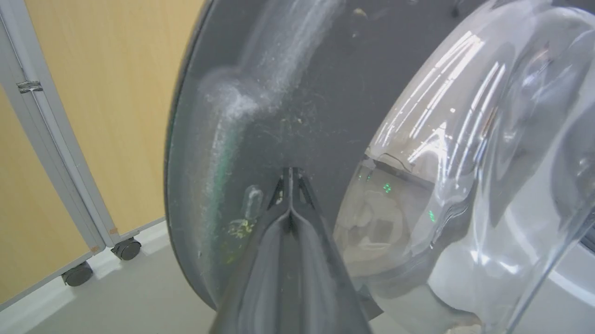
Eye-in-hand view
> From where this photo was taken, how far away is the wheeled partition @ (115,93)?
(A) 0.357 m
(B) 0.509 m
(B)
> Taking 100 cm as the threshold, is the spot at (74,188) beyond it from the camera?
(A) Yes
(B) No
(B)
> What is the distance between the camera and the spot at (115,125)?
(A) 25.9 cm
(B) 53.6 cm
(B)
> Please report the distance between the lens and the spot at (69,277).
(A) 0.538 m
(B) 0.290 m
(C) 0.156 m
(A)
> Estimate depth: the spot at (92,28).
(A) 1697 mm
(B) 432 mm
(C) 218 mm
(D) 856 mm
(B)
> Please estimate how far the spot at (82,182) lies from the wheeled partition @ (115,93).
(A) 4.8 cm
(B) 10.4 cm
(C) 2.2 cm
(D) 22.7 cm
(D)
